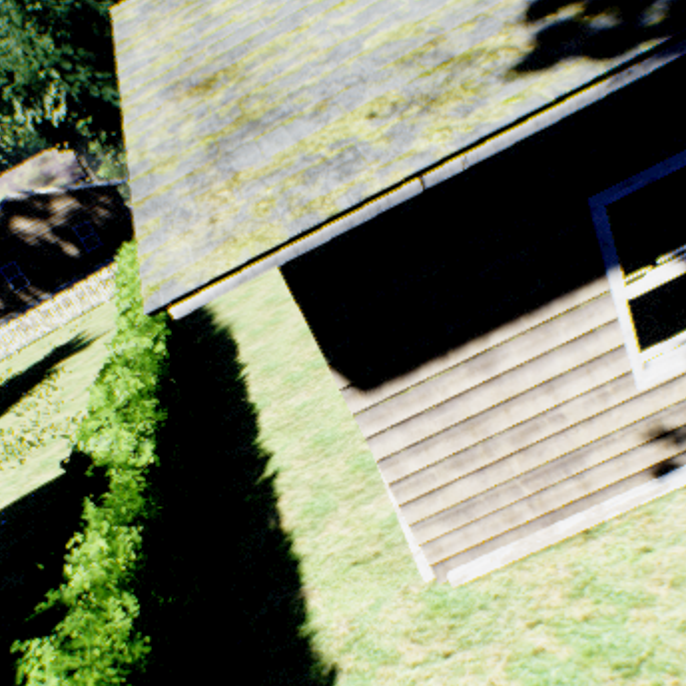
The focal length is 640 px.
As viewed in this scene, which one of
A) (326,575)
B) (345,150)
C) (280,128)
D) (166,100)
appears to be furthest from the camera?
(326,575)

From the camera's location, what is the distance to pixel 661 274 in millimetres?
4873

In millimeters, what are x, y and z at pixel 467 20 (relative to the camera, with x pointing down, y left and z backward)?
(-1802, -702, -4029)

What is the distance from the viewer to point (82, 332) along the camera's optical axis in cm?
2740

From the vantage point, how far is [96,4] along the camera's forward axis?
114ft

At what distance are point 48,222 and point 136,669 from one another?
39178mm

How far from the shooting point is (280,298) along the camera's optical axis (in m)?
17.3

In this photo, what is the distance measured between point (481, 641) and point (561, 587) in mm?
791

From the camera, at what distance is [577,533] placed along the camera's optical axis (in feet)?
18.0

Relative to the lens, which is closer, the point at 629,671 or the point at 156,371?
the point at 629,671

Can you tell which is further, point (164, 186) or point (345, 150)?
point (164, 186)

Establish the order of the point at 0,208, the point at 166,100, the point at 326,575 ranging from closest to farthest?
the point at 166,100 → the point at 326,575 → the point at 0,208

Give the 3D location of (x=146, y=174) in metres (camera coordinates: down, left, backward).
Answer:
(-1.06, 1.28, -4.28)

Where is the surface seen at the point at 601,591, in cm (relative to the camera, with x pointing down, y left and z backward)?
(196, -202, -485)

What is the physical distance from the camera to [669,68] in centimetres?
446

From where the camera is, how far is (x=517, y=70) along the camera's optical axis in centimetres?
338

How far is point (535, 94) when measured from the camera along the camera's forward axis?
3148 mm

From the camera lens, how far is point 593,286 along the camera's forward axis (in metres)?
4.83

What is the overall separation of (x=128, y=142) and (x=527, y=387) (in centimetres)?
349

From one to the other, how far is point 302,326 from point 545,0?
10.8 meters

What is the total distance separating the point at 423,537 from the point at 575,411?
1.60 metres

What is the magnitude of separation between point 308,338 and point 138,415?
19.2 feet

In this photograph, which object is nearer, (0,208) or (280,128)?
(280,128)
